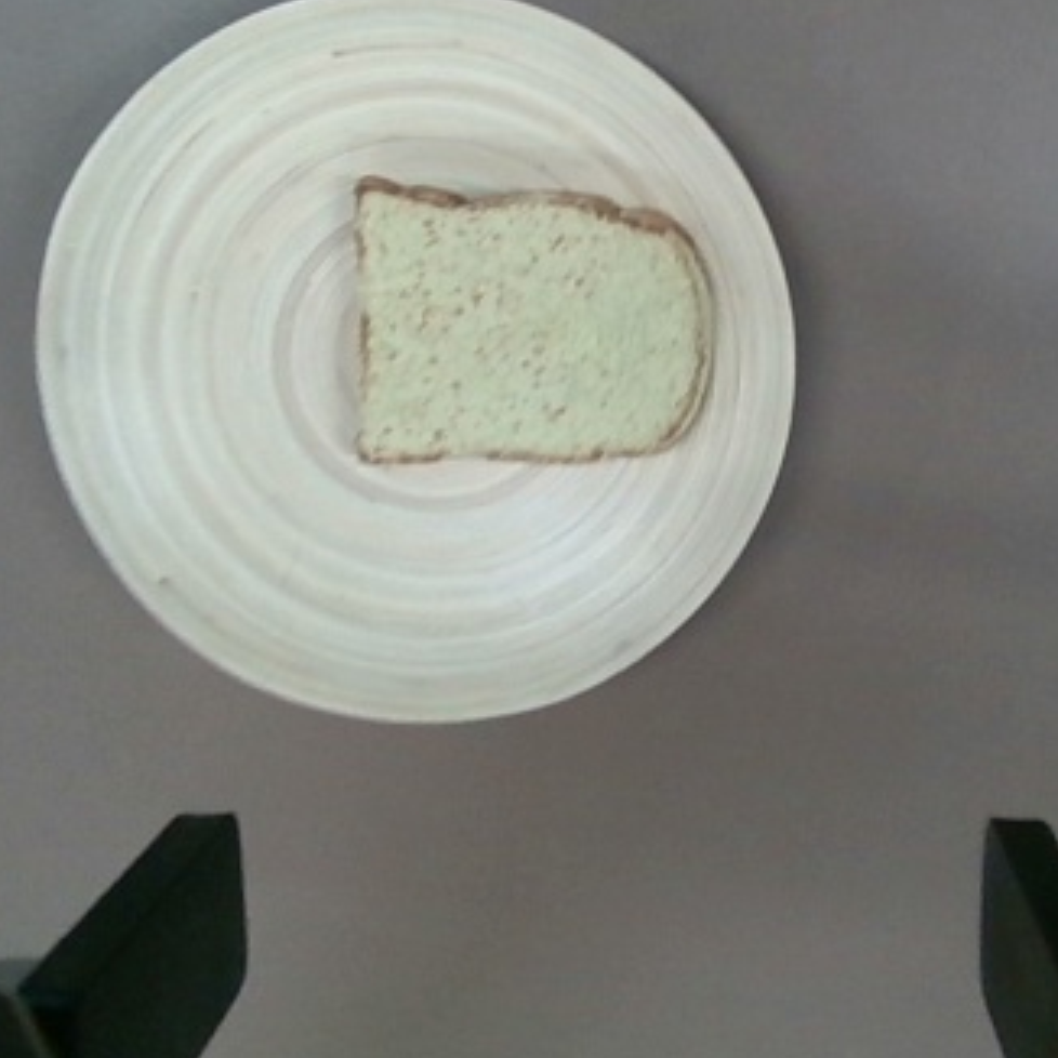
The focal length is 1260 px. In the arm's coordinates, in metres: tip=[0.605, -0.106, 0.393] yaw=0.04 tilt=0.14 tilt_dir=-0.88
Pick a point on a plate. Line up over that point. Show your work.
Plate: at (446, 589)
Where the gripper would land: (590, 394)
Gap right in the picture ≈ -0.067 m
Gap up in the picture ≈ -0.089 m
Picture right, in the arm's axes = (cos(yaw), sin(yaw)) = (cos(0.04), sin(0.04)) = (0.999, 0.040)
Picture up, in the arm's axes = (-sin(yaw), cos(yaw)) = (-0.040, 0.999)
Move = gap right · picture right + gap up · picture up = -0.067 · (0.999, 0.040) + (-0.089) · (-0.040, 0.999) = (-0.063, -0.092) m
New position = tip + move = (0.605, -0.106) + (-0.063, -0.092) = (0.542, -0.198) m
Distance to move = √((-0.063)² + (-0.092)²) = 0.112 m
Lined up to begin with (within 0.02 m)? 0.112 ≥ 0.02, so no
